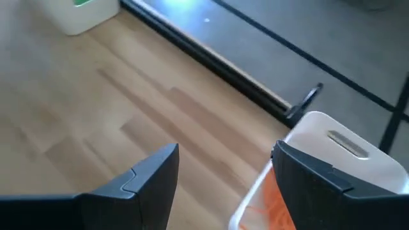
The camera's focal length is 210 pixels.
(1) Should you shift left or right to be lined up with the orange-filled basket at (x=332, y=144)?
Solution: Right, judging by the image.
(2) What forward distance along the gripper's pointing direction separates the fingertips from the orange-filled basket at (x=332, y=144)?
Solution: Still 6.2 in.
